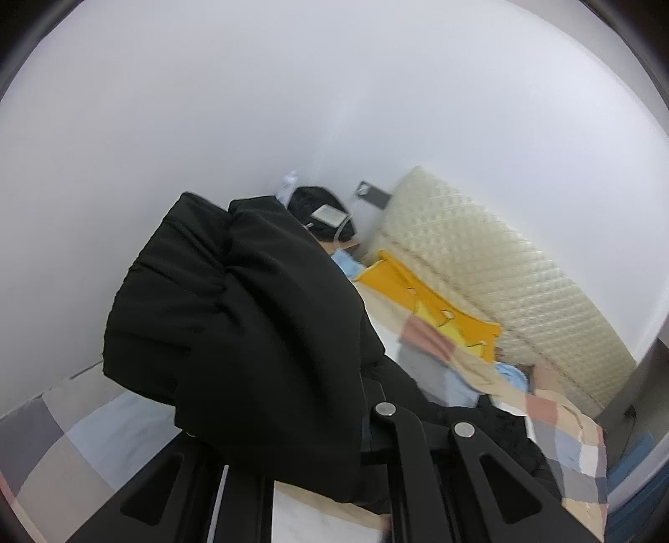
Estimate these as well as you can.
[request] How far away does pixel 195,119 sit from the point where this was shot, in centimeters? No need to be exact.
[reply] about 54 centimeters
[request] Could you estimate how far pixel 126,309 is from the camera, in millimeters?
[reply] about 81 millimeters
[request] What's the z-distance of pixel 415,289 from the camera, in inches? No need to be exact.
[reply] about 36 inches
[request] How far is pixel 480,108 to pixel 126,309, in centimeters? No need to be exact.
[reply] about 135 centimeters
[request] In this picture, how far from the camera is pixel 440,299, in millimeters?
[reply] about 950 millimeters
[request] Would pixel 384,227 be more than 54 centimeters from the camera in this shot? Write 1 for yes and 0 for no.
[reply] 1
